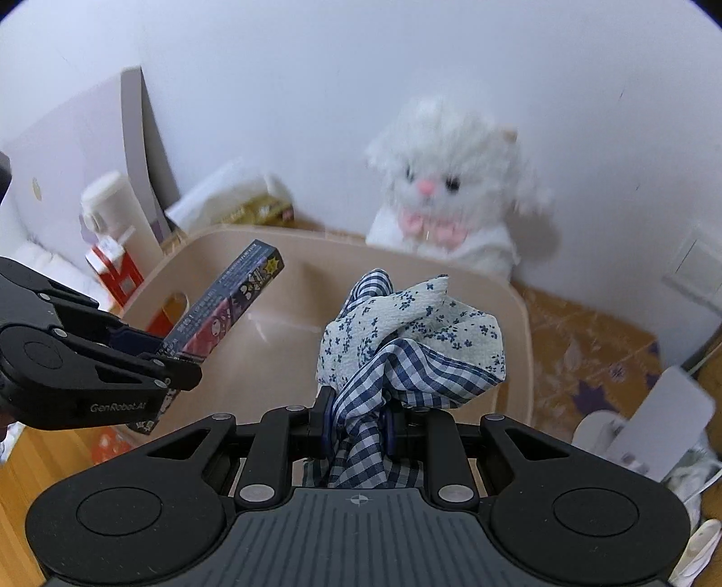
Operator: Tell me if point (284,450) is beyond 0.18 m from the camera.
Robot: No.
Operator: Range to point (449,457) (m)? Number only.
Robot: 0.07
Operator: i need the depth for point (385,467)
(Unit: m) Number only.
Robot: 0.09
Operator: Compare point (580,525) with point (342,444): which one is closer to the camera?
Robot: point (580,525)
